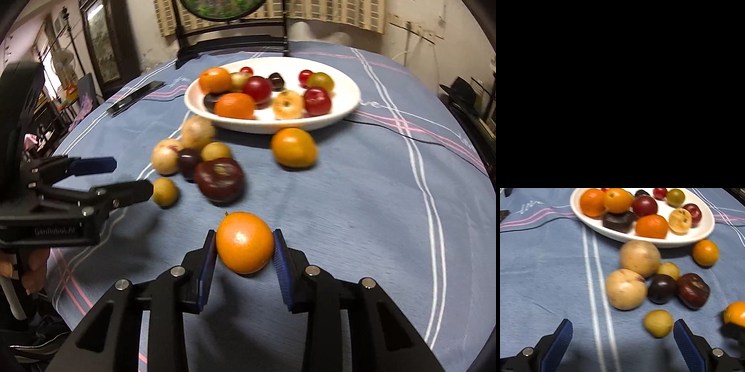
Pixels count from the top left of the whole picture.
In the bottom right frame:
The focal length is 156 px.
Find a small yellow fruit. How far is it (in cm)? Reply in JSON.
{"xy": [658, 323], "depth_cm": 13.1}
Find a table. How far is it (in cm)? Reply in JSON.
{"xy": [509, 295], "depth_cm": 15.1}
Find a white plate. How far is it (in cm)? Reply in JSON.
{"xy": [705, 229], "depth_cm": 21.1}
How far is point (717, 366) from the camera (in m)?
0.059
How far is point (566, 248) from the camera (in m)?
0.201
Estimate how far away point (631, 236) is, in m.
0.171
